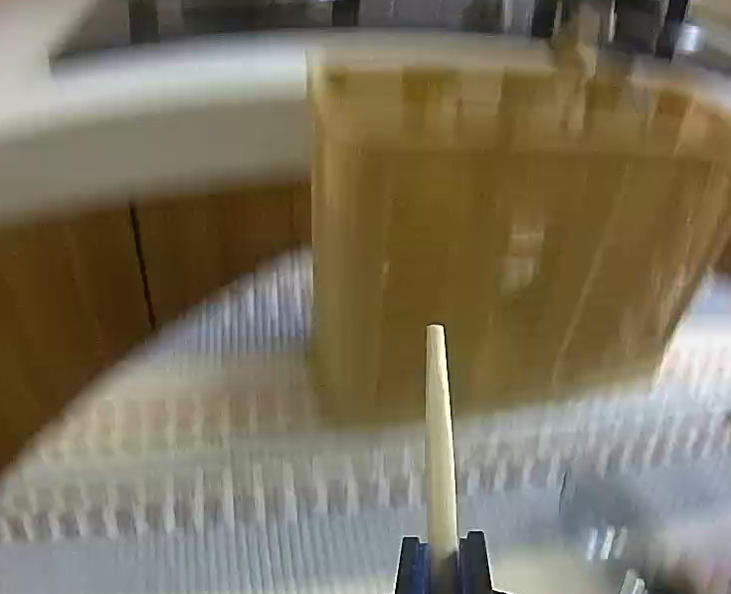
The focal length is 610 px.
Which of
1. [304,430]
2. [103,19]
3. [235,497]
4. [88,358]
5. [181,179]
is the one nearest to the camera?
[235,497]

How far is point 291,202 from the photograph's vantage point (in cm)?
34.5

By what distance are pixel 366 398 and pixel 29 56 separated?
0.334 meters

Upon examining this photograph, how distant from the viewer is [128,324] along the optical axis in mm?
365

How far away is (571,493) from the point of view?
0.245 metres

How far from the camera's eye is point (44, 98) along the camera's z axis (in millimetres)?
281

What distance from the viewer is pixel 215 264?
359 millimetres

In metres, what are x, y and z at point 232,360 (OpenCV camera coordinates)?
(-0.066, 0.030, 0.298)

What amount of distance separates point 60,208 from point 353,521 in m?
0.222

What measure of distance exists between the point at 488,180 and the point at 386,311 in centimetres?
6.2

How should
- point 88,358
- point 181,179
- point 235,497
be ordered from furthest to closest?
point 88,358 → point 181,179 → point 235,497

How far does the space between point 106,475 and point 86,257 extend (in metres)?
0.138

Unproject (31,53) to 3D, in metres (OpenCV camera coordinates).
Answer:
(-0.237, -0.180, 0.362)

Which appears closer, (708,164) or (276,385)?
(708,164)

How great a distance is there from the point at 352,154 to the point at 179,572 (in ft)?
0.538

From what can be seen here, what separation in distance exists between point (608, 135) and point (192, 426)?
0.682 ft

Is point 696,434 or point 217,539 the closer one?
point 217,539

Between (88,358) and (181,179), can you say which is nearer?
(181,179)

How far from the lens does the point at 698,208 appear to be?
0.224m

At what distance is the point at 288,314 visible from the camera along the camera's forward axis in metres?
0.325

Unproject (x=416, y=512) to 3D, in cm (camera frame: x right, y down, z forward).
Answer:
(2.0, 8.7, 23.6)

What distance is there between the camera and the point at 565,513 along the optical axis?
23.7 cm

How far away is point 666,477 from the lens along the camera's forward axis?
0.829ft
